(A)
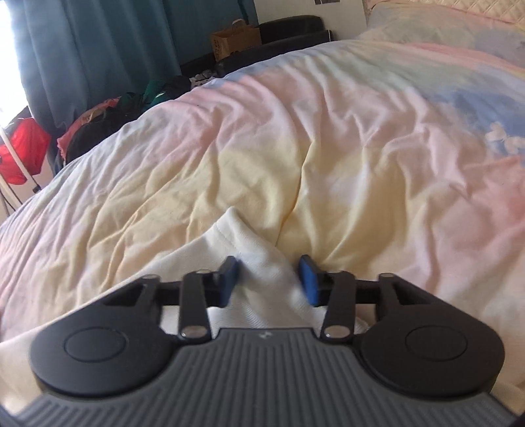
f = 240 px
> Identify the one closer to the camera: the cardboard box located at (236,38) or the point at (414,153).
The point at (414,153).
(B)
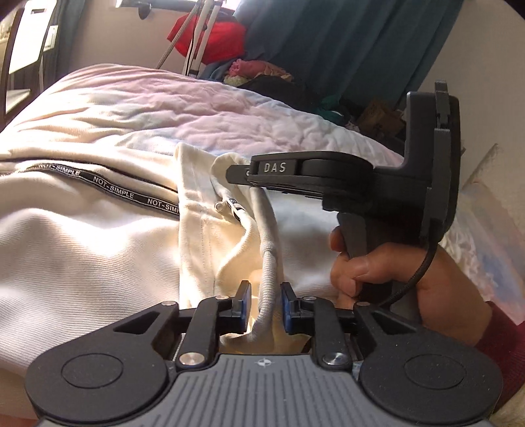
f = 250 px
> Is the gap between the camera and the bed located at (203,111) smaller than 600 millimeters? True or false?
True.
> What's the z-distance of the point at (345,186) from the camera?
117 millimeters.
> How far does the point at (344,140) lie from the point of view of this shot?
624 millimeters.
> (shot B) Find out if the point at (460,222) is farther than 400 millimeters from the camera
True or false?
True.
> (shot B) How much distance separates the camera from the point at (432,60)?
1349 millimeters.
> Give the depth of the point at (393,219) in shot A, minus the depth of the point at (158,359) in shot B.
108 millimeters.
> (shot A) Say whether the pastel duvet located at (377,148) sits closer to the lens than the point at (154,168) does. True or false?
True.
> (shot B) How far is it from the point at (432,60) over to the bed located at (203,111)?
2170 millimeters.
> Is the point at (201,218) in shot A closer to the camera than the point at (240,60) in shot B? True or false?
True.
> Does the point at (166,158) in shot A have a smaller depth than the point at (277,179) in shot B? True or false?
False.
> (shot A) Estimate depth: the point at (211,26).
1246 millimeters.
